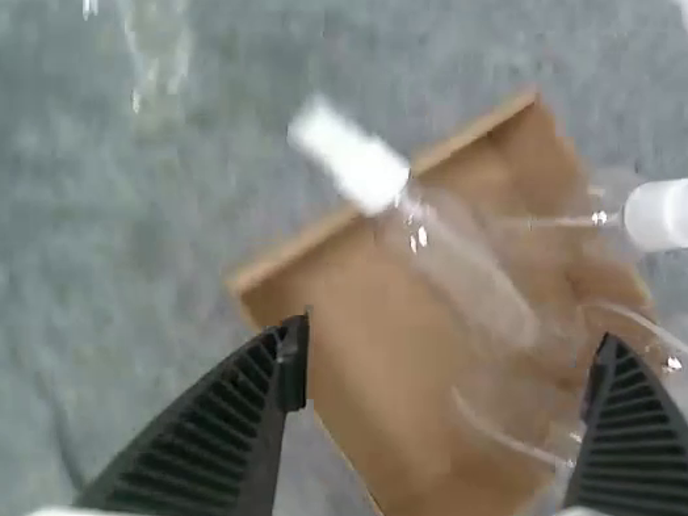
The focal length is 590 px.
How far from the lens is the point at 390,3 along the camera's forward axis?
0.29 metres

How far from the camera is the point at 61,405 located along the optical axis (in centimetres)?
25.6

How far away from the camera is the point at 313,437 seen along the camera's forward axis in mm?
282

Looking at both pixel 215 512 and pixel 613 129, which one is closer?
pixel 215 512

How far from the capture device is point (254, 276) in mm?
257

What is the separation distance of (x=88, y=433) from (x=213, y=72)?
0.17 metres

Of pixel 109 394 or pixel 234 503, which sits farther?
pixel 109 394

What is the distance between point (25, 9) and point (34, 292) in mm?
118

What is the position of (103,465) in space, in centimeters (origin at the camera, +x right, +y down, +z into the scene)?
(-10.1, 8.7, 26.0)

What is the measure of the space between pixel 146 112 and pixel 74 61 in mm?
35

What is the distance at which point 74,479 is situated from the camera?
0.26m

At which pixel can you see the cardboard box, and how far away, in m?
(366,347), 0.298 m

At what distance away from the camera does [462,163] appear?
299mm

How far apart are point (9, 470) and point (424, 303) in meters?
0.20

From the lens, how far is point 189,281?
26.9 centimetres

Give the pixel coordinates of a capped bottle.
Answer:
(427, 235)

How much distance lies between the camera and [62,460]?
256 millimetres

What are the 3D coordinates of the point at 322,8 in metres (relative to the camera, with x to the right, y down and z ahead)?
(-0.011, -0.122, 0.288)

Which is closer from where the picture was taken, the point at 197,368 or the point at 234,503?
the point at 234,503
